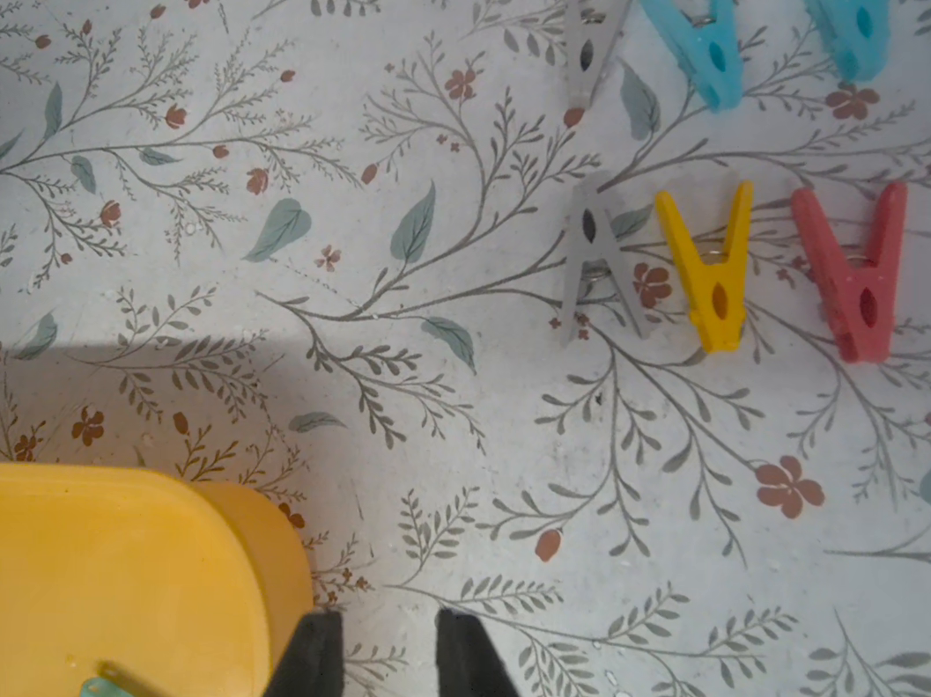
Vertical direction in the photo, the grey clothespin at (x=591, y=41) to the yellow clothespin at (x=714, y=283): down.
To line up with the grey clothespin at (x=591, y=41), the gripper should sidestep right.
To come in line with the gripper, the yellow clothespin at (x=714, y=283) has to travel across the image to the left.
